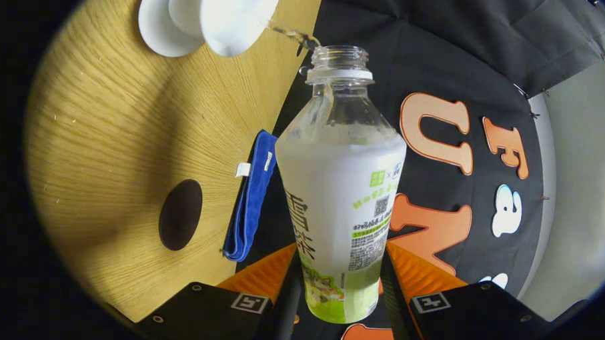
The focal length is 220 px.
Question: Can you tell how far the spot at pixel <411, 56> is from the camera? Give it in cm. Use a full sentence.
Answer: Measured from the camera, the spot at pixel <411, 56> is 52.5 centimeters away.

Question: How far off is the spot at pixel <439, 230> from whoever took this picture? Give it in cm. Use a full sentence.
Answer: From the viewpoint of this photo, the spot at pixel <439, 230> is 50.4 centimeters away.

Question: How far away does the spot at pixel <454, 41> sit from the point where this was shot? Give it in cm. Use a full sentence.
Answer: In camera coordinates, the spot at pixel <454, 41> has a depth of 51.8 centimeters.

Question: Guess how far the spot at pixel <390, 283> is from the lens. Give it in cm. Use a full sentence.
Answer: The photo places the spot at pixel <390, 283> at a depth of 8.8 centimeters.

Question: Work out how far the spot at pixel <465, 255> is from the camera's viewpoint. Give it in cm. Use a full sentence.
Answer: By my estimate, the spot at pixel <465, 255> is 49.1 centimeters from the camera.

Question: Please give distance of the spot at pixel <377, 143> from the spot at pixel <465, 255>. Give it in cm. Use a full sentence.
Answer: The straight-line distance between the spot at pixel <377, 143> and the spot at pixel <465, 255> is 72.9 centimeters.

